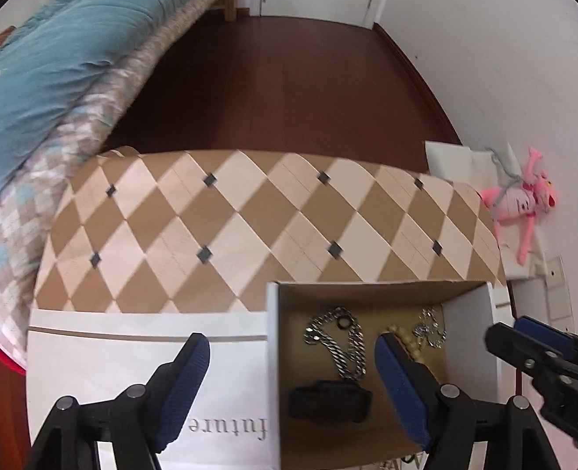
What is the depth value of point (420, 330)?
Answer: 0.223 meters
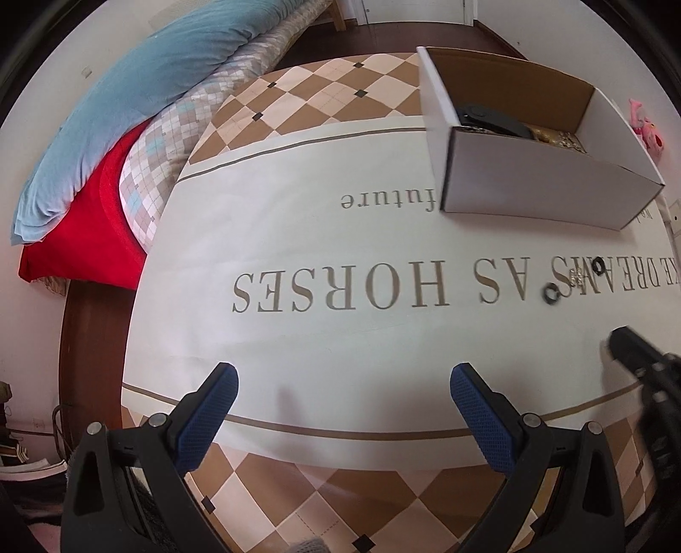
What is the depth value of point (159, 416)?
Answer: 0.063 meters
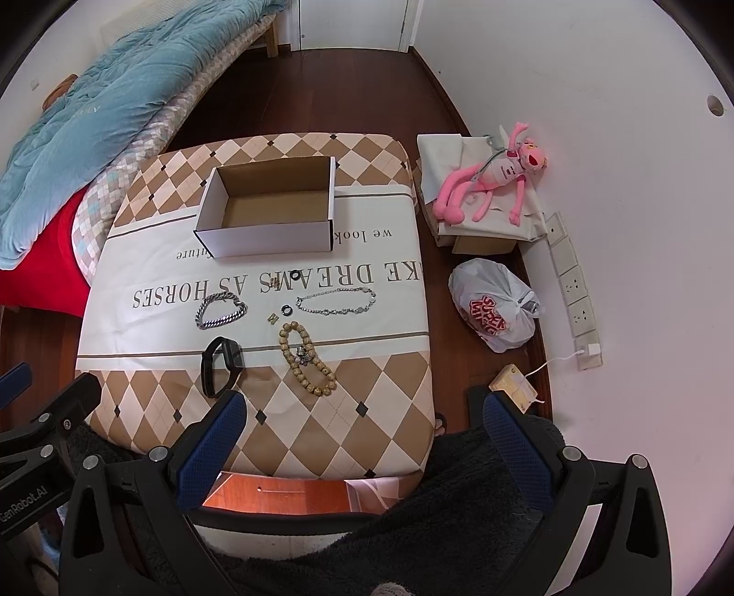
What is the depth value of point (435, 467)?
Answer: 0.323 meters
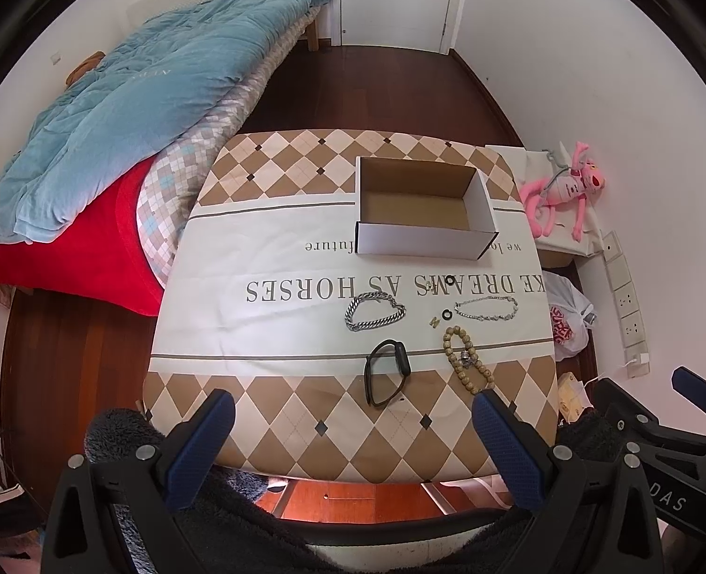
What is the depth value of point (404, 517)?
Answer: 0.583 meters
